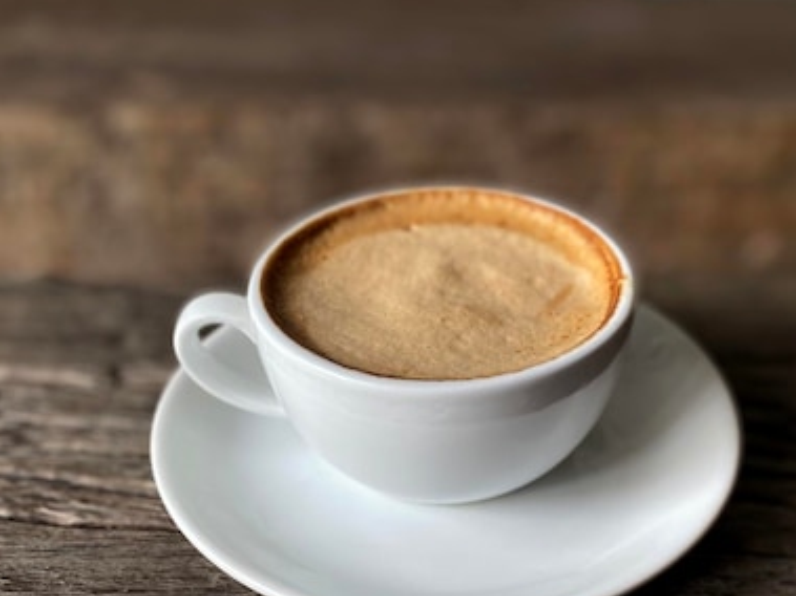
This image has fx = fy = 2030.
(1) Report the depth value at the coffee.
Solution: It's 534 mm away.
(2) From where this photo was taken, how far away is the white saucer?
Solution: About 511 mm.
(3) The white coffee cup is how far from the camera?
Solution: Roughly 489 mm.
